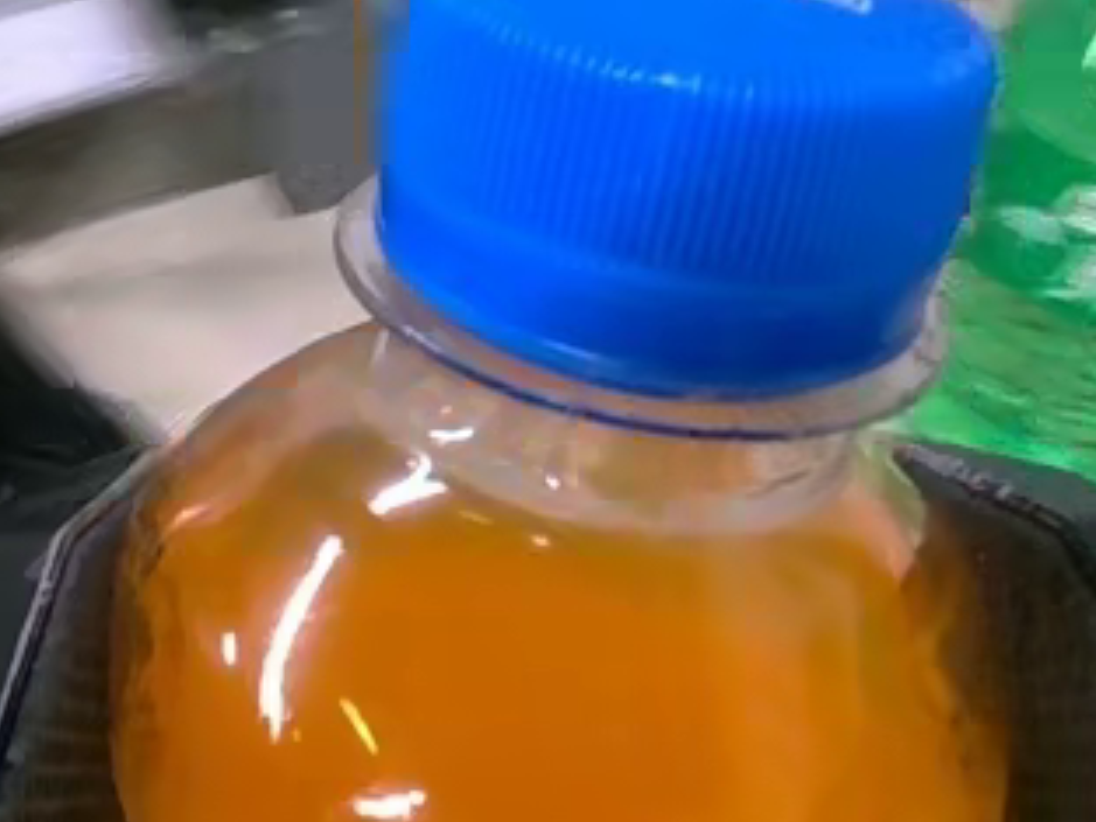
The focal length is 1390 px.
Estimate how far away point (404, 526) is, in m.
0.07
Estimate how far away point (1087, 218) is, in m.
0.23
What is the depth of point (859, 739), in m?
0.07
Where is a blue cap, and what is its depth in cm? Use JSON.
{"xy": [677, 162], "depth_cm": 5.9}
